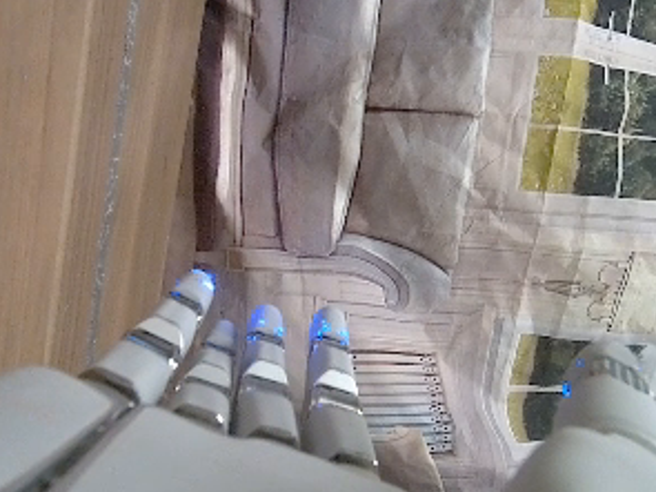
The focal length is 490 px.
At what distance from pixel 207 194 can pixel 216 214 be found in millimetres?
25

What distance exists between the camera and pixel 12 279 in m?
0.26

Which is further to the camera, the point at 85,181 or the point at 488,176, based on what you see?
the point at 488,176

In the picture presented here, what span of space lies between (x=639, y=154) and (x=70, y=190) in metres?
0.67

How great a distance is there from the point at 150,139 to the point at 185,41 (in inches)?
5.62

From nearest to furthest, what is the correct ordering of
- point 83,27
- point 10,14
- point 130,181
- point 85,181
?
1. point 10,14
2. point 83,27
3. point 85,181
4. point 130,181

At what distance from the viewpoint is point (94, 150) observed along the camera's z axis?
0.35 metres

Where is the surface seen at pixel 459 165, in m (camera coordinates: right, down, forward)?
(0.171, -0.093, 0.670)

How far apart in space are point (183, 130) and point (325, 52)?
0.711 ft

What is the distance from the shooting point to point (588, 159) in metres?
0.66

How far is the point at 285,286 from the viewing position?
62.8 centimetres

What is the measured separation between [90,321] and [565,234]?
578 mm

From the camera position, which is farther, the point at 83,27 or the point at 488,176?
the point at 488,176

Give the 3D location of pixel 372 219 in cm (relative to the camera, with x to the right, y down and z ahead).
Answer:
(6.2, -3.1, 70.6)

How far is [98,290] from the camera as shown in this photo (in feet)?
1.29

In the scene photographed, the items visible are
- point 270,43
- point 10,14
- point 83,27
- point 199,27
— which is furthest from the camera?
point 270,43

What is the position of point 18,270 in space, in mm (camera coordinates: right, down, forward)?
(-166, 13, 264)

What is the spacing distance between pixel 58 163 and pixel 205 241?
1.112 feet

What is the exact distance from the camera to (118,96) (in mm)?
383

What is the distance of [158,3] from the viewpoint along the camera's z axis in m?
0.45

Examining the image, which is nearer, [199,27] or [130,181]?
[130,181]

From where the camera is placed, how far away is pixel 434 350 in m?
0.71

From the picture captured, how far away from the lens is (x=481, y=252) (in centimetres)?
68.7
